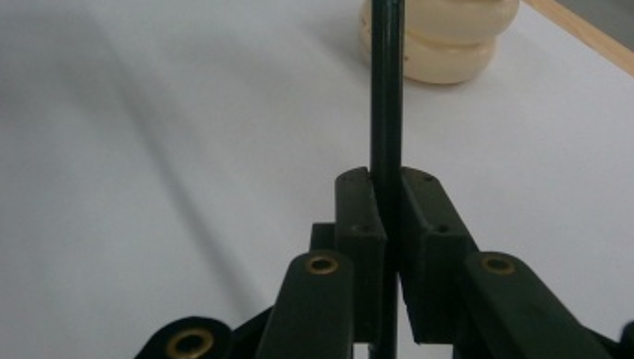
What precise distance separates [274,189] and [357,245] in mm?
139

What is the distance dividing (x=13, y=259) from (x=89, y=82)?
0.363 ft

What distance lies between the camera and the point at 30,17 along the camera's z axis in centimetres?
26.4

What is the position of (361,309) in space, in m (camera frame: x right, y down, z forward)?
(0.008, 0.025, 0.075)

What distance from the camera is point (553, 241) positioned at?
211 millimetres

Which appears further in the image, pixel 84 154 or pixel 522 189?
pixel 522 189

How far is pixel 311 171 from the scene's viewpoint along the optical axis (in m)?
0.220

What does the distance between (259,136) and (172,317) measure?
0.350ft

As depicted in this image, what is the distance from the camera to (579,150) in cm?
26.0

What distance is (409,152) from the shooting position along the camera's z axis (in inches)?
9.44

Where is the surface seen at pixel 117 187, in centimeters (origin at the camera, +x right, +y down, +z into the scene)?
(-9.5, 0.4, 19.9)

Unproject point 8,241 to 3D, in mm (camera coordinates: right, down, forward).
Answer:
(-128, 26, 176)

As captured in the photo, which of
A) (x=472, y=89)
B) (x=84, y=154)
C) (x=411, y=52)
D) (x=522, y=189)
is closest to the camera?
(x=84, y=154)

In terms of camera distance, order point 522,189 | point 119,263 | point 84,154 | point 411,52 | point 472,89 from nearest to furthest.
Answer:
1. point 119,263
2. point 84,154
3. point 522,189
4. point 411,52
5. point 472,89

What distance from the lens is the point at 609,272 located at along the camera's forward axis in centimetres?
20.2

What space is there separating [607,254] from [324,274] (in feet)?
0.701

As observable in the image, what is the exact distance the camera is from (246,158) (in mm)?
220

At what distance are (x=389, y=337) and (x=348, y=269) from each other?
1.16 inches

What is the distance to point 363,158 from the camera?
9.12 inches

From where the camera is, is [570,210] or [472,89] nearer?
[570,210]

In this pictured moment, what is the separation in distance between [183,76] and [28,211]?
0.111 m

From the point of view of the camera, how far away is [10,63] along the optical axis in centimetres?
23.8
